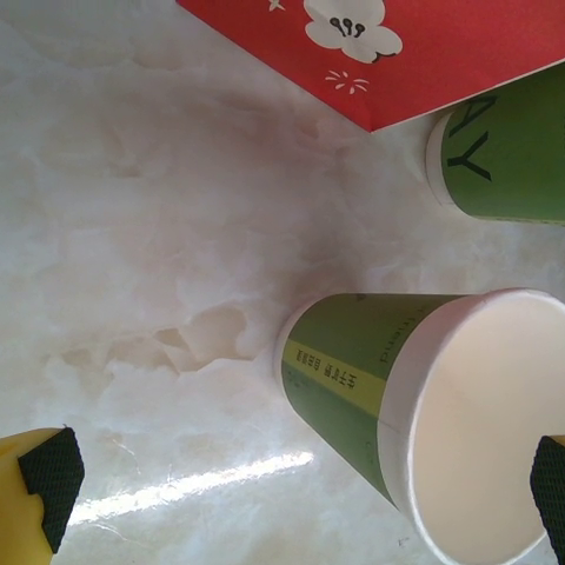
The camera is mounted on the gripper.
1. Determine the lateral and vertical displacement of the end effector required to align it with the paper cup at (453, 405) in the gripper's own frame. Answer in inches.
The gripper should go 2.5 inches to the right and 2.5 inches down.
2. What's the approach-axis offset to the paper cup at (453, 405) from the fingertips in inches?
Still 3.5 inches.
